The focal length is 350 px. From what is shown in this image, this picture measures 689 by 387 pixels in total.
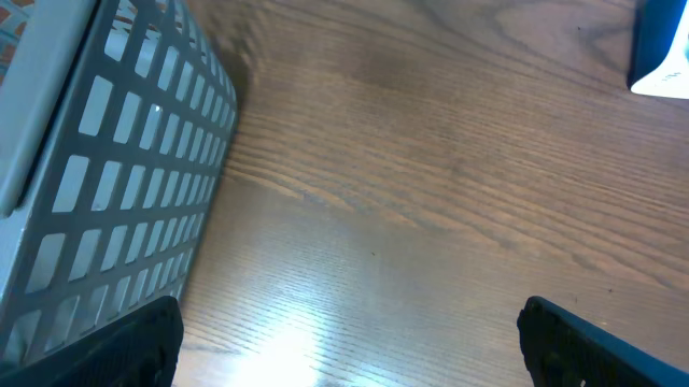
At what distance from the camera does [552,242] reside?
15.03 inches

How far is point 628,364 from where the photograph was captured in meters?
0.061

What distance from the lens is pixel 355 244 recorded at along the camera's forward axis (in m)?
0.387

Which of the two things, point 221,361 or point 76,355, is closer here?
point 76,355

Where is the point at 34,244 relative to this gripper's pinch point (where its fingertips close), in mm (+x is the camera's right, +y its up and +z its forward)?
(-127, 13, 47)

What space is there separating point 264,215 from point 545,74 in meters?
0.352

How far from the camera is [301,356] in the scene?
0.384 meters

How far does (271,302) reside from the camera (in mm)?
387

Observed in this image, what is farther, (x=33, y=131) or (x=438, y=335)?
(x=438, y=335)

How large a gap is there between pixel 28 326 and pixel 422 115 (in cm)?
35.9

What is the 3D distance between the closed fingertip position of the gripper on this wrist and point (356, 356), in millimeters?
322

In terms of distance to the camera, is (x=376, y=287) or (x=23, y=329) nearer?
(x=23, y=329)

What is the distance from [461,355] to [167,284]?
0.309 metres

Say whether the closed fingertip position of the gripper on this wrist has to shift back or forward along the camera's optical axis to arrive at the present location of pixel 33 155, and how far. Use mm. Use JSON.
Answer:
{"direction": "forward", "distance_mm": 38}

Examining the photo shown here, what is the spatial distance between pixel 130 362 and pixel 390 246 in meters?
0.323

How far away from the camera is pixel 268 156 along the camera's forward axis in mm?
393

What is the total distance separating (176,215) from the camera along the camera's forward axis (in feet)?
0.941

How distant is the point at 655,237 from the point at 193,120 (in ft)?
1.575

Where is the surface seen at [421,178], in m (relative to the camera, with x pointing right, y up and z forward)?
(0.083, 0.017, 0.388)

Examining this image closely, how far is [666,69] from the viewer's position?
1.105ft

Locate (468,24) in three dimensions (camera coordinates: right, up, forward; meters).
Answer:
(0.139, 0.193, 0.394)

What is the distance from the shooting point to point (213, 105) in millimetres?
301

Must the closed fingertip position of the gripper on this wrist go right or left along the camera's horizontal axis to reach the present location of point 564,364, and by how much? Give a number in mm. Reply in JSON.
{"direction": "right", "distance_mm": 47}

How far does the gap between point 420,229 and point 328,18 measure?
0.856 ft

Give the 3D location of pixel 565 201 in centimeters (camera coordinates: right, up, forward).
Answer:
(24.2, -0.8, 38.3)

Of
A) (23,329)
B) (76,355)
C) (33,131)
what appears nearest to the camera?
(76,355)

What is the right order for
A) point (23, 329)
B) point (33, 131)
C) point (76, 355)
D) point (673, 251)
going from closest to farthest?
point (76, 355) < point (33, 131) < point (23, 329) < point (673, 251)
